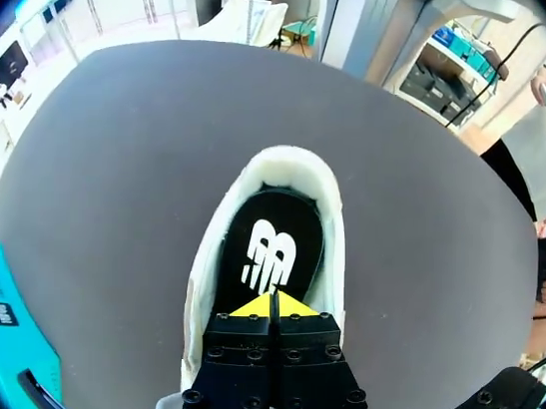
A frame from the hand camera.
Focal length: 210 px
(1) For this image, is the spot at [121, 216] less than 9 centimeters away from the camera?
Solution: no
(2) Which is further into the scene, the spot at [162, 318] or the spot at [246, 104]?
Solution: The spot at [246, 104] is more distant.
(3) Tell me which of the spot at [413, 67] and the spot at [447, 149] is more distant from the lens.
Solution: The farther one is the spot at [413, 67].
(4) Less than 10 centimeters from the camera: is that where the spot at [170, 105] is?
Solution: no
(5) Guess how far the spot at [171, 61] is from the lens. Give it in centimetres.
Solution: Somewhere near 31.3 centimeters.
